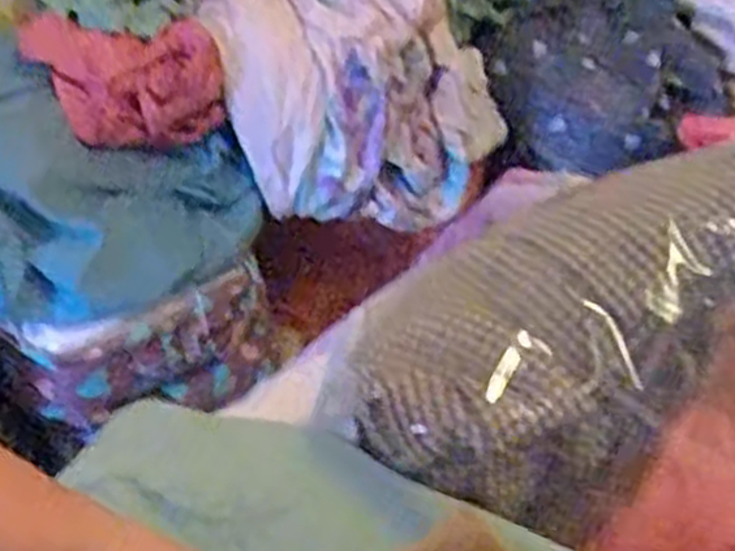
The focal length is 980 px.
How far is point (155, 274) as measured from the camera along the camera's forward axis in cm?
120.5

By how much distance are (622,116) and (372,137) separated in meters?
0.461

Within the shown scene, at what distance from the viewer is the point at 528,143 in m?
1.642

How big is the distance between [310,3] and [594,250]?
0.797 meters

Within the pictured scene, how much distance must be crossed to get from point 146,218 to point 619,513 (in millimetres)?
786

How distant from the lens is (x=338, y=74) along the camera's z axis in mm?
1323

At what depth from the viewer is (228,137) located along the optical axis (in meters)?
1.299

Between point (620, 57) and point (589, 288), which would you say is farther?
point (620, 57)

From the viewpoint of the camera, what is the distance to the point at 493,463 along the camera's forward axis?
53.5 cm

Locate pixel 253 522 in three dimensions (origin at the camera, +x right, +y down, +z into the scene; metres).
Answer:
(-0.068, 0.148, 0.574)

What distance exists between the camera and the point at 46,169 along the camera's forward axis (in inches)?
44.95

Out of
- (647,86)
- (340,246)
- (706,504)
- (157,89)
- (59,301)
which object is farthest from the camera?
(647,86)

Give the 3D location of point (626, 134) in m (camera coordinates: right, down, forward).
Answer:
(0.398, -0.215, 1.589)

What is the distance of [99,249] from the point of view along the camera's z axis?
3.641 feet

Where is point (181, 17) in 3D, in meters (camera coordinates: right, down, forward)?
(-0.240, -0.330, 1.274)

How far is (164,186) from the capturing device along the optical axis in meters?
1.234

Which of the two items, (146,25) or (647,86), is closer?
(146,25)

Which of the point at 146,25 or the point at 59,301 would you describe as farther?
the point at 146,25

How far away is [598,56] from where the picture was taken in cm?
165.2

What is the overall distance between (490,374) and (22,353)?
73.9 centimetres

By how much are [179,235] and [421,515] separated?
775 millimetres

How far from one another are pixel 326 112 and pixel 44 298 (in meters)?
0.457

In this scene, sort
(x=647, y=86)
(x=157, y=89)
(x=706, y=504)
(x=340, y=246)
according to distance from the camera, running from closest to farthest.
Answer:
(x=706, y=504)
(x=157, y=89)
(x=340, y=246)
(x=647, y=86)
